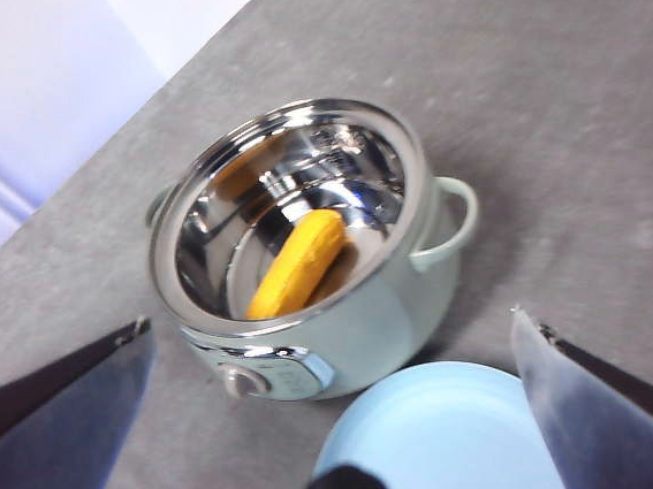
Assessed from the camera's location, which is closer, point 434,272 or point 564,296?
point 434,272

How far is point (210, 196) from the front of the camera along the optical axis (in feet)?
1.573

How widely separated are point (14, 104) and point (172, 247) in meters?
1.059

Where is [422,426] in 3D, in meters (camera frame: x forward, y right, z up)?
(0.398, 0.073, -0.138)

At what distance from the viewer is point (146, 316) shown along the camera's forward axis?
1.915 ft

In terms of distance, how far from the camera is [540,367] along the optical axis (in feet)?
0.381

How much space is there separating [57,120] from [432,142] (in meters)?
1.113

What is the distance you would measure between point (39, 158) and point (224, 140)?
3.483 ft

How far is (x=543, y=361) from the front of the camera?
11.5cm

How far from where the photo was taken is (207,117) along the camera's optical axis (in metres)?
0.790

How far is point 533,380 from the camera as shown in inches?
4.70

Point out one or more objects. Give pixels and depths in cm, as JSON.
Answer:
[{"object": "steamer", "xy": [341, 337], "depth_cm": 35.9}, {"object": "corn", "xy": [296, 262], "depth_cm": 43.2}, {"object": "plate", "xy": [443, 441], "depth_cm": 38.5}]

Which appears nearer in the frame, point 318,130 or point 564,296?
point 564,296

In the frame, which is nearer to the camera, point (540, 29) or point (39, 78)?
point (540, 29)

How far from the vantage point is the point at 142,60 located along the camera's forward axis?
142.8cm

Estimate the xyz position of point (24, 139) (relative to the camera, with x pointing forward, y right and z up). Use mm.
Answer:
(1290, -738, 257)

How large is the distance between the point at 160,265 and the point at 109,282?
9.59 inches

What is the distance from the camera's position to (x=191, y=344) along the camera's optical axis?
39.7 centimetres
